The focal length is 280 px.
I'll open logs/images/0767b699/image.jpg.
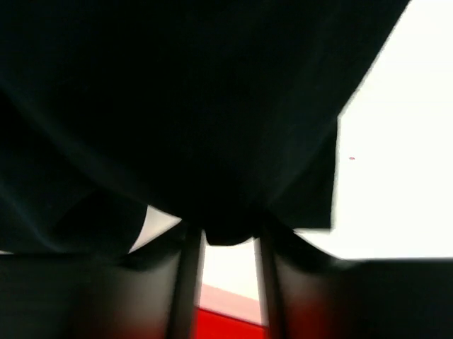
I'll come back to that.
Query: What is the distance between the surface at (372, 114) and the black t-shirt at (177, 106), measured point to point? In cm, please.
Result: 9.1
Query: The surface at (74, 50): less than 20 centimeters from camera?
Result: Yes
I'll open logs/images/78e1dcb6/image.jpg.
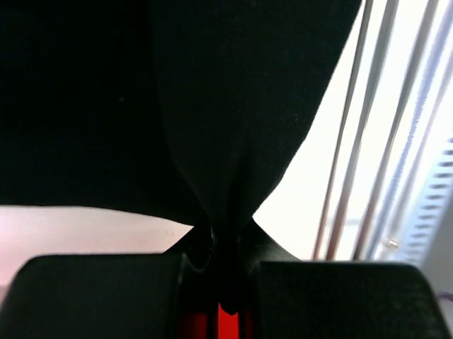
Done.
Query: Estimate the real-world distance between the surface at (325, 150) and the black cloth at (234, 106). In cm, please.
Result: 8.9
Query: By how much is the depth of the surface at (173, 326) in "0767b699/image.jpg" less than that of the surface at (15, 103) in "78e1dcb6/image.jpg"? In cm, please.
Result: 6.9
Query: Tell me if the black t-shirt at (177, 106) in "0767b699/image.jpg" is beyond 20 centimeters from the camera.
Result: No
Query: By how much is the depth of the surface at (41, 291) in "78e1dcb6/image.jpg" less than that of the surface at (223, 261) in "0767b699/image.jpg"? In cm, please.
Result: 17.0
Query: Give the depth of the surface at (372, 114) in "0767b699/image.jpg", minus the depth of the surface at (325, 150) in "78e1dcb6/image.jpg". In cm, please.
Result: -7.8
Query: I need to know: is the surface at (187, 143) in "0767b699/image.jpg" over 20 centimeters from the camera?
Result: No
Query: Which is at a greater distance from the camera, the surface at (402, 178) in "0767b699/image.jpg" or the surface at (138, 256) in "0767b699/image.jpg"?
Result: surface at (402, 178) in "0767b699/image.jpg"
